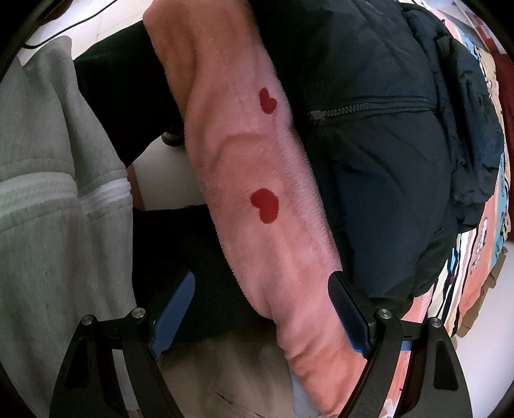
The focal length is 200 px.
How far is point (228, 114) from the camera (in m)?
0.163
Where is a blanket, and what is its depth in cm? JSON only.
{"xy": [257, 154], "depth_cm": 16.9}
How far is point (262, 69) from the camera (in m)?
0.149
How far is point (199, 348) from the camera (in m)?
0.230
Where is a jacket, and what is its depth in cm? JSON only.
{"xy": [369, 160], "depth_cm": 12.5}
